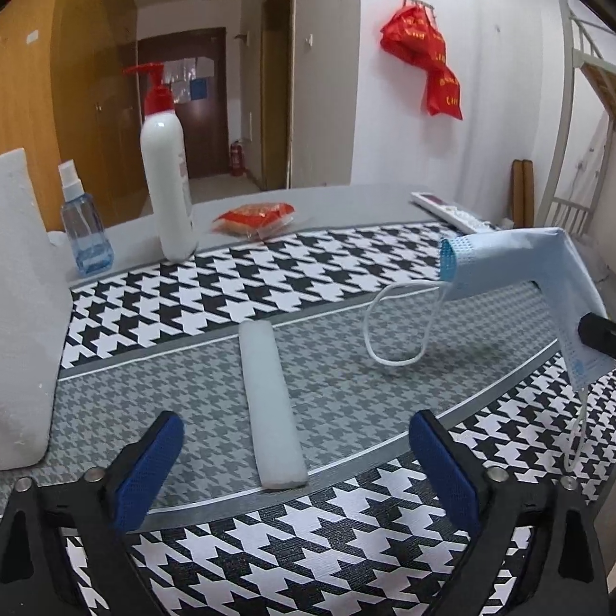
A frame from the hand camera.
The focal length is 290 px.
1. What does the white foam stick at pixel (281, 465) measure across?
2.1 cm
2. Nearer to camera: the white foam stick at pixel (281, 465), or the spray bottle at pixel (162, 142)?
the white foam stick
